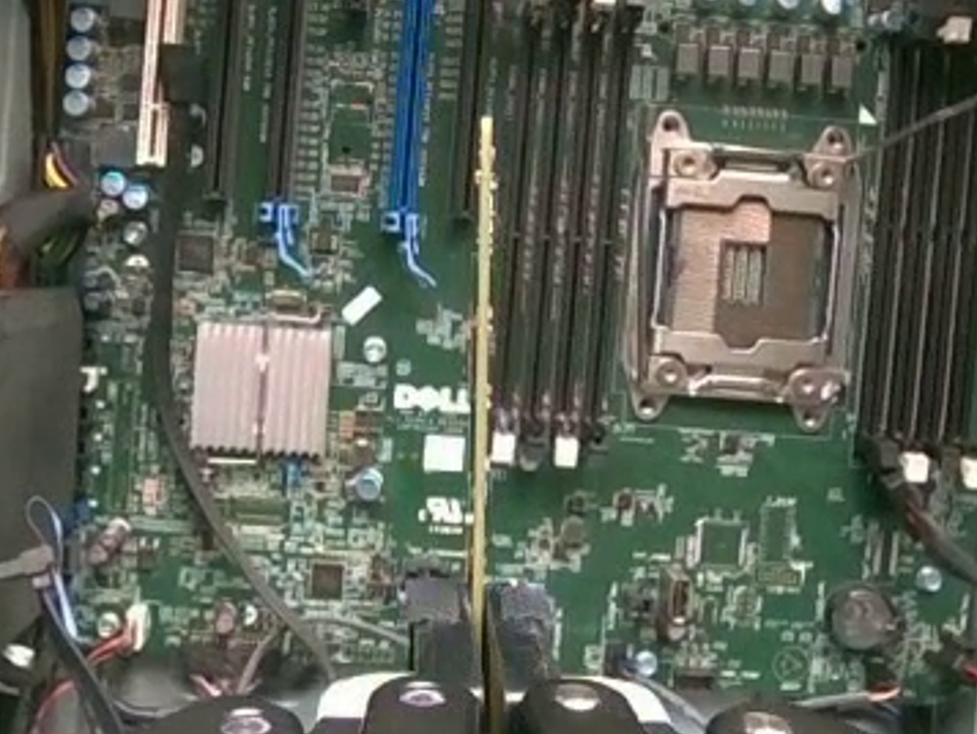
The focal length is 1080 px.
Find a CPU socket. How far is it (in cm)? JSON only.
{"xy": [745, 231], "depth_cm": 35.9}
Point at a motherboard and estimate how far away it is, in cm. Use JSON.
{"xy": [704, 31], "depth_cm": 35.8}
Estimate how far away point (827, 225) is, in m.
0.359
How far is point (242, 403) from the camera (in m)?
0.351
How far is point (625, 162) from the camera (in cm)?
35.9
